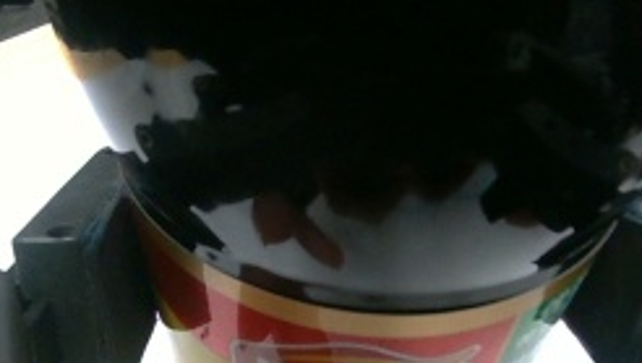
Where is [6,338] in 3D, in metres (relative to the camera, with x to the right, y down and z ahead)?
(-0.037, 0.018, 0.065)

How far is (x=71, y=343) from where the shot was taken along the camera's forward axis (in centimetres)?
8.0

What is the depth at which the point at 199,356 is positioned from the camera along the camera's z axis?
0.084 metres

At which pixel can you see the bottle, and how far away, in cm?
(377,197), 5.5 cm

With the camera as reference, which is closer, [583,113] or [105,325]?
[583,113]

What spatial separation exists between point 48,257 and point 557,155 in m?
0.064

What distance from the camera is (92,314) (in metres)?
0.078

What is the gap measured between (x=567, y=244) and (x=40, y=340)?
0.226 ft

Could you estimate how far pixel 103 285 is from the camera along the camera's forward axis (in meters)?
0.078

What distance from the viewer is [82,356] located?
8.0 cm

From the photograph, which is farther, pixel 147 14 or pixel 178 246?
pixel 178 246

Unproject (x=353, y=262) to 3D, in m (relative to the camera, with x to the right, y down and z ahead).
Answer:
(0.004, 0.009, 0.062)

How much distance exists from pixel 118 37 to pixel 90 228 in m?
0.035

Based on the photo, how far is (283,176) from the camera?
56mm

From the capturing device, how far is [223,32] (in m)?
0.048

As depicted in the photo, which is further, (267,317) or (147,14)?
(267,317)

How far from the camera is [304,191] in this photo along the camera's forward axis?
0.056 meters
